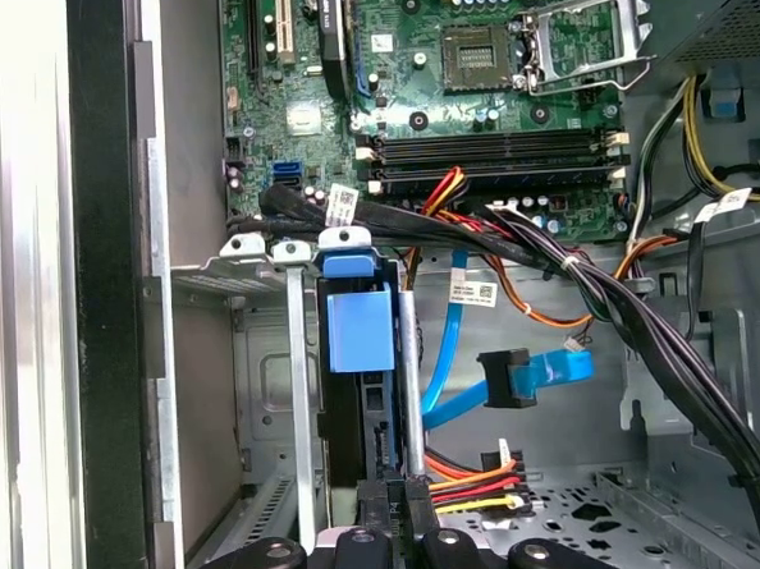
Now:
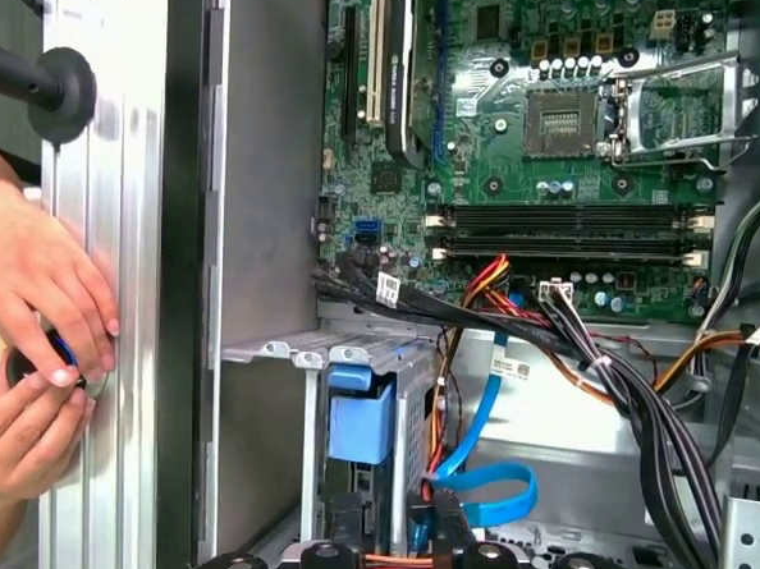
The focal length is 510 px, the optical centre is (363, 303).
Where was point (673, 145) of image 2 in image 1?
[583, 70]
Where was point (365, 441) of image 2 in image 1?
[375, 342]
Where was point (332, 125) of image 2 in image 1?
[233, 63]
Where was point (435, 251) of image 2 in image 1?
[371, 183]
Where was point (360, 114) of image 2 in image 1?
[268, 47]
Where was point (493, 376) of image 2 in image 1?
[453, 305]
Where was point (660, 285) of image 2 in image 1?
[586, 207]
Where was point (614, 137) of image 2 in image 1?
[529, 68]
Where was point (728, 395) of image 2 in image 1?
[692, 272]
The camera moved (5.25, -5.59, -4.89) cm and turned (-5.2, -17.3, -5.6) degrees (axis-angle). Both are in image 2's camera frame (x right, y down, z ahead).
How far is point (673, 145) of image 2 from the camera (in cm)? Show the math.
Match in image 1: (583, 70)
Lens distortion: small
Corrected for the turn = (583, 70) rotated by (5.2, 17.3, 5.6) degrees = (854, -12)
Shift in x = 854 - 673 = 181 px
Pixels from centre = 854 - 363 = 491 px
Depth = (focal length · move right - pixels from centre · move ahead) / shift = (510 · 5.25 - 491 · (-4.89)) / 181 = (2677.5 - (-2400.99)) / 181 = 5078.49 / 181 = 28.1 cm
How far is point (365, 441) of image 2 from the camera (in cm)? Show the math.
Match in image 1: (375, 342)
Lens distortion: small
Corrected for the turn = (375, 342) rotated by (5.2, 17.3, 5.6) degrees = (533, 305)
Shift in x = 533 - 365 = 168 px
Pixels from centre = 533 - 363 = 170 px
Depth = (focal length · move right - pixels from centre · move ahead) / shift = (510 · 5.25 - 170 · (-4.89)) / 168 = (2677.5 - (-831.3)) / 168 = 3508.8 / 168 = 20.9 cm
